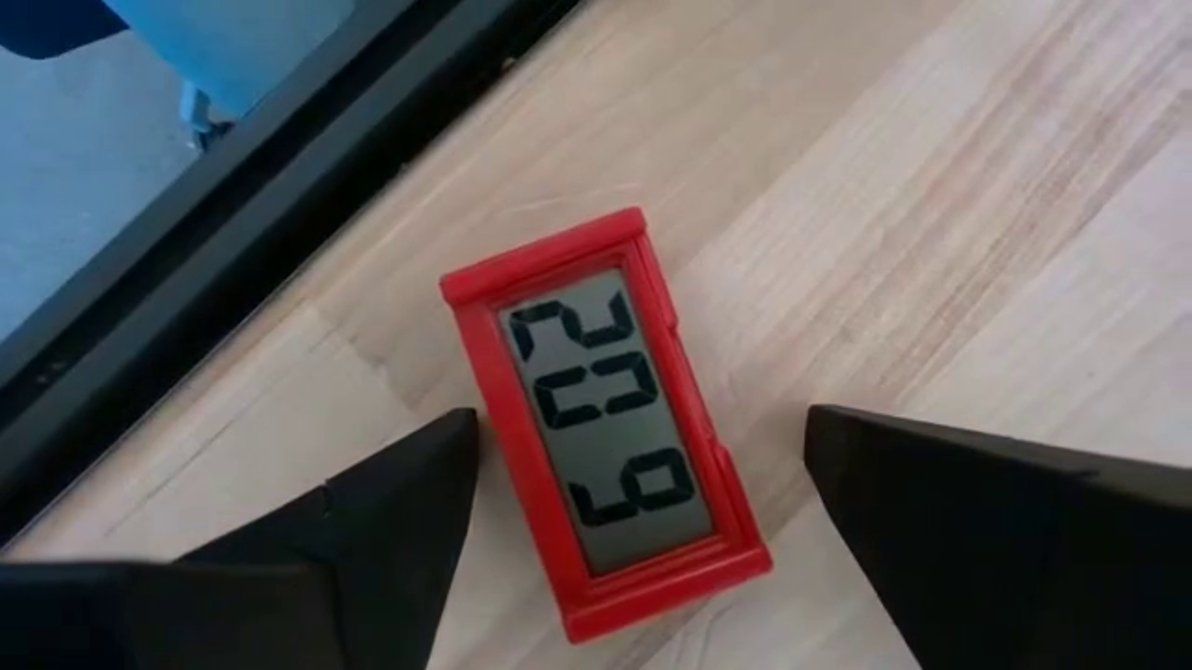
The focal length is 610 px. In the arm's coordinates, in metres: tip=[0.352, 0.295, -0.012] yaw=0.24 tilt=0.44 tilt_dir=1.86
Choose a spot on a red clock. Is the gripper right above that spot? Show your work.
Red clock: at (606, 419)
Going straight down, the gripper lands at: (652, 436)
Error right in the picture ≈ -0.008 m
Error up in the picture ≈ 0.004 m
Picture right, in the arm's axes = (cos(yaw), sin(yaw)) = (cos(0.24), sin(0.24)) = (0.971, 0.238)
Picture up, in the arm's axes = (-sin(yaw), cos(yaw)) = (-0.238, 0.971)
Move = error right · picture right + error up · picture up = -0.008 · (0.971, 0.238) + 0.004 · (-0.238, 0.971) = (-0.009, 0.002) m
New position = tip + move = (0.352, 0.295) + (-0.009, 0.002) = (0.343, 0.297) m
Distance to move = √((-0.009)² + 0.002²) = 0.009 m
Lined up (within 0.02 m)? 0.009 < 0.02, so yes
